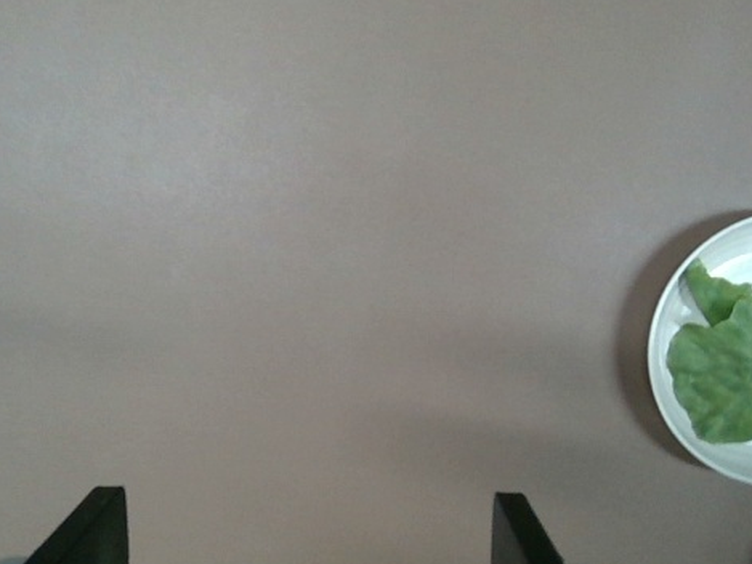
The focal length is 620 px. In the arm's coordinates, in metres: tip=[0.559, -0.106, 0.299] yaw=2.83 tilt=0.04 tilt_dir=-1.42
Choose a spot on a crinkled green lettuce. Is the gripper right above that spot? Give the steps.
Crinkled green lettuce: pixel (738, 367)
Spot straight below the gripper: (344, 350)
Offset right in the image ≈ 0.282 m
Offset up in the image ≈ -0.013 m
Image right, in the arm's axes = (cos(yaw), sin(yaw)) = (cos(2.83), sin(2.83)) = (-0.952, 0.307)
Image up, in the arm's axes = (-sin(yaw), cos(yaw)) = (-0.307, -0.952)
Move = offset right · image right + offset up · image up = 0.282 · (-0.952, 0.307) + (-0.013) · (-0.307, -0.952) = (-0.264, 0.099) m
Target = tip + move = (0.559, -0.106) + (-0.264, 0.099) = (0.295, -0.007) m
Length of the move = √((-0.264)² + 0.099²) = 0.282 m
Lined up (within 0.02 m)? 0.282 ≥ 0.02, so no
